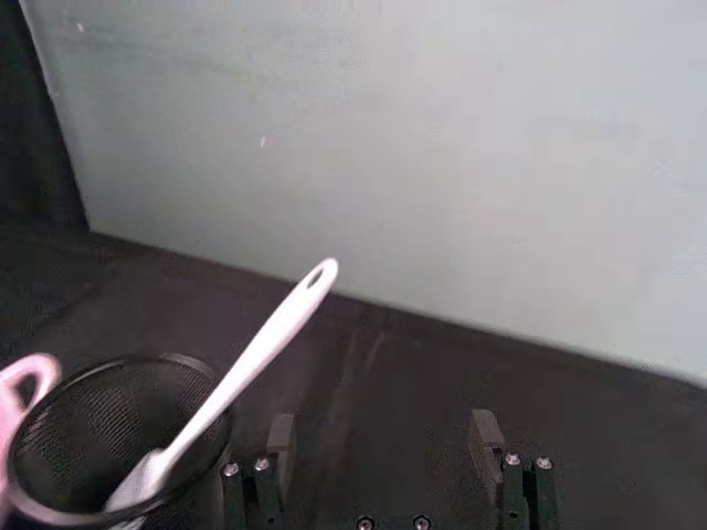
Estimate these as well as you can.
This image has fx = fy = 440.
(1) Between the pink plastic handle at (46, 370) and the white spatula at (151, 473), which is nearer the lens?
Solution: Looking at the white spatula at (151, 473) and the pink plastic handle at (46, 370), the camera sits closer to the white spatula.
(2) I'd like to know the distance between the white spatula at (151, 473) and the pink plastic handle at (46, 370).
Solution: The distance from the white spatula at (151, 473) to the pink plastic handle at (46, 370) is 10.2 cm.
